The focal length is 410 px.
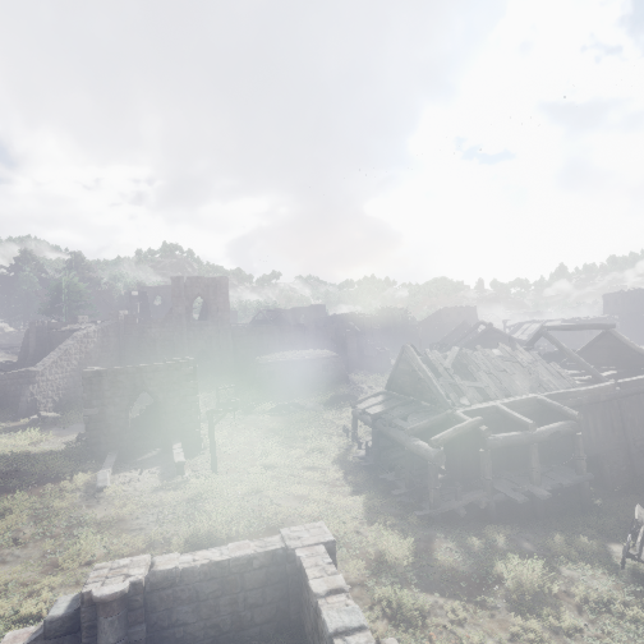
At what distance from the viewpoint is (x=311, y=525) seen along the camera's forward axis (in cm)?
1175

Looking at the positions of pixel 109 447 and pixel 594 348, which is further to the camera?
pixel 594 348

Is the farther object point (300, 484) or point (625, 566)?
point (300, 484)

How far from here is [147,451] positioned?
979 inches

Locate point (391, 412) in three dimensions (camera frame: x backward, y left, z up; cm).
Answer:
(-2240, -389, -504)

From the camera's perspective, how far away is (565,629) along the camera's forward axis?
34.8ft

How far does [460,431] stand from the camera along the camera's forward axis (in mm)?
16610

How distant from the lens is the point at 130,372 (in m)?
23.9

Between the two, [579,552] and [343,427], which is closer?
[579,552]

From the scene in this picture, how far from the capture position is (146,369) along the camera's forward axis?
2419 centimetres

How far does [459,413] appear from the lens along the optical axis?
60.9 feet

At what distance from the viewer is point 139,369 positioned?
2408 cm

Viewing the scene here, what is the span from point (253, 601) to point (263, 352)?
37744 mm

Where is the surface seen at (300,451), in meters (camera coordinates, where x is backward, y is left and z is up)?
(-25.29, 1.26, -8.10)

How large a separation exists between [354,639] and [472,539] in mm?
8550

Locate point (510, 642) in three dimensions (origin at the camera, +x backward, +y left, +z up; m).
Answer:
(-10.16, -4.84, -8.22)

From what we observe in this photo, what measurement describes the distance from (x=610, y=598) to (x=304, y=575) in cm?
935

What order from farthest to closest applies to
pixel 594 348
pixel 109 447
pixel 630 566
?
pixel 594 348
pixel 109 447
pixel 630 566

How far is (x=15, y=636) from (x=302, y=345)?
40331mm

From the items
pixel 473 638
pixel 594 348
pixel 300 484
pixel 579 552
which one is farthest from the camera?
pixel 594 348

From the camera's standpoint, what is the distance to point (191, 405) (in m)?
24.9

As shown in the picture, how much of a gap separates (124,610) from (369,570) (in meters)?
7.12

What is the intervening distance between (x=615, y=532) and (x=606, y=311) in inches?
1979
